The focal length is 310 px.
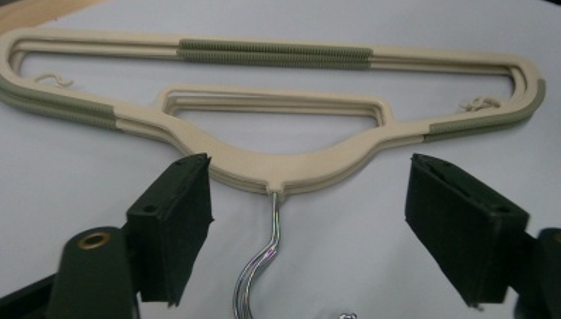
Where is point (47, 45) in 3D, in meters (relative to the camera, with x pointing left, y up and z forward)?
(0.184, 0.090, 0.236)

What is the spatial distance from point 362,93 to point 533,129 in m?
0.125

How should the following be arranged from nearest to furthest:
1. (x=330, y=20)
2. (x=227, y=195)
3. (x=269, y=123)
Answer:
1. (x=227, y=195)
2. (x=269, y=123)
3. (x=330, y=20)

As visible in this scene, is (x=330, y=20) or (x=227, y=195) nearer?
(x=227, y=195)

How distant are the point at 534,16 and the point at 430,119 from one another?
22.5 cm

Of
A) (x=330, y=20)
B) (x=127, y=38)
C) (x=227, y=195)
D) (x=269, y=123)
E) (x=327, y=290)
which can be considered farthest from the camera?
(x=330, y=20)

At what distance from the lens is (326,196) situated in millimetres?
181

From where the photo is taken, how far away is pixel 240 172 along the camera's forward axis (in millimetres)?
177

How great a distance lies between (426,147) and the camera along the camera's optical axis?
20.8 centimetres

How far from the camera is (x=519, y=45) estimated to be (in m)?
0.283

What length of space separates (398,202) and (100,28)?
0.903 feet

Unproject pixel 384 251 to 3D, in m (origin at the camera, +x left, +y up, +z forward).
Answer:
(-0.055, -0.049, 0.164)

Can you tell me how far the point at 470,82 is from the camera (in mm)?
248

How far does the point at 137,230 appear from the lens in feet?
0.226

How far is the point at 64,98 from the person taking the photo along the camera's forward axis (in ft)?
0.639

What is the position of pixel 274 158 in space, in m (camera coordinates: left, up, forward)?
(0.004, 0.000, 0.185)

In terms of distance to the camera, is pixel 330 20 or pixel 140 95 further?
pixel 330 20

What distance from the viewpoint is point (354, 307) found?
148mm

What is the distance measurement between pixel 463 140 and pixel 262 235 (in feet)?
0.506

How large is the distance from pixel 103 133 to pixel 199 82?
0.247 feet

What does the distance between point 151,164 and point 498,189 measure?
215 mm

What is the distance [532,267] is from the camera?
2.50 inches

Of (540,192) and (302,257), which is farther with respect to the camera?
(540,192)
